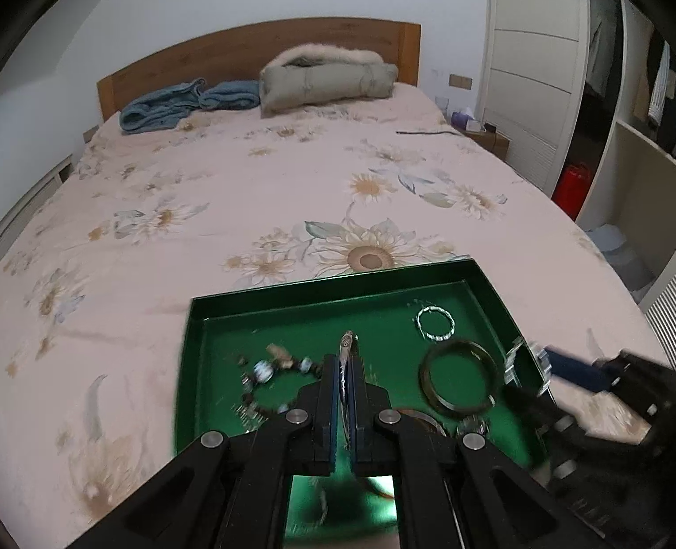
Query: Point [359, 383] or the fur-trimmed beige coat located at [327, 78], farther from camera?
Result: the fur-trimmed beige coat located at [327, 78]
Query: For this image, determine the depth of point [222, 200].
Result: 43.5 centimeters
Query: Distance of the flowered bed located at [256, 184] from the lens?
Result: 47.1 centimeters
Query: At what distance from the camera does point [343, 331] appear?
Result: 25.0 centimeters
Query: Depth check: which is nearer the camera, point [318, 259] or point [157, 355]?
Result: point [157, 355]
